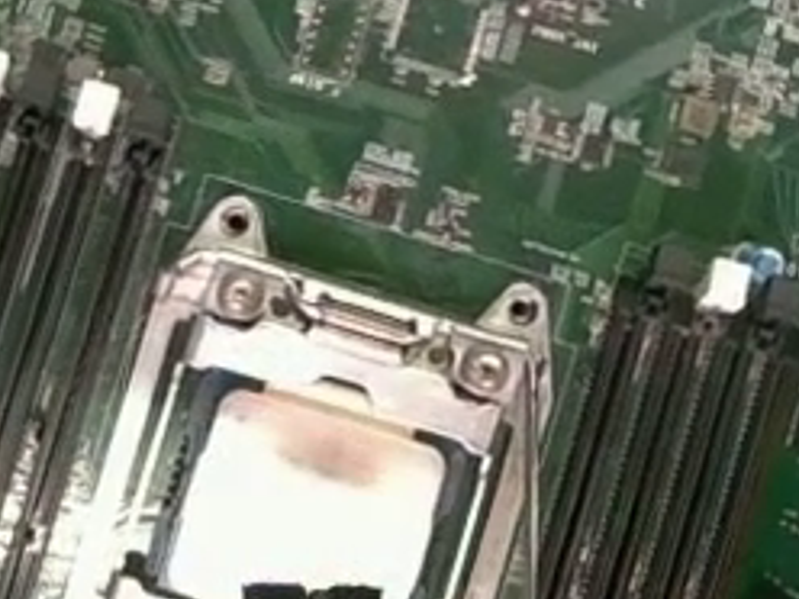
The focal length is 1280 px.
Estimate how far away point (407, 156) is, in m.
0.24
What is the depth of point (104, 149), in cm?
23.5
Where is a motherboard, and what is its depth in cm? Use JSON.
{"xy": [578, 249], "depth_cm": 23.9}
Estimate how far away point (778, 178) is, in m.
0.24
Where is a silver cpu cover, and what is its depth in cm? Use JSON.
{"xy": [320, 433], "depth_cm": 23.0}
